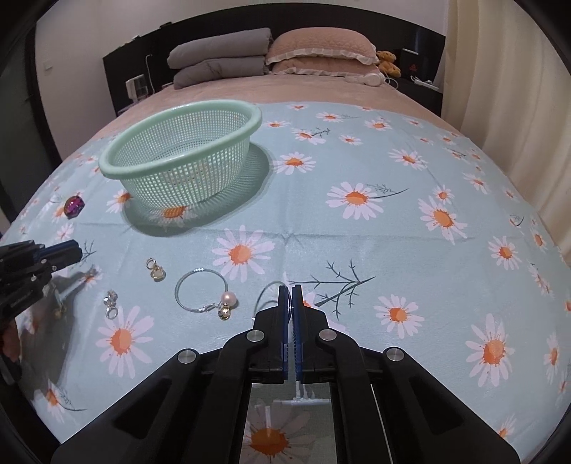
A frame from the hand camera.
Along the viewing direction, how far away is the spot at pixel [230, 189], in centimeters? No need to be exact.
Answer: The camera is 25 centimeters from the spot at pixel [230, 189].
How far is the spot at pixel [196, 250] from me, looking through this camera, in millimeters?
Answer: 192 millimeters, roughly.
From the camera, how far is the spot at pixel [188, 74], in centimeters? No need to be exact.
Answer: 97 centimeters from the camera.
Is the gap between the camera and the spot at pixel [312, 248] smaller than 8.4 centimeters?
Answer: no
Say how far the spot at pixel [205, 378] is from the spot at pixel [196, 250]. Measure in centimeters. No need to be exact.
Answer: The distance is about 14 centimeters.
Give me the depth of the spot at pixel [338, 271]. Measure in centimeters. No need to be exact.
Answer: Around 17 centimeters.
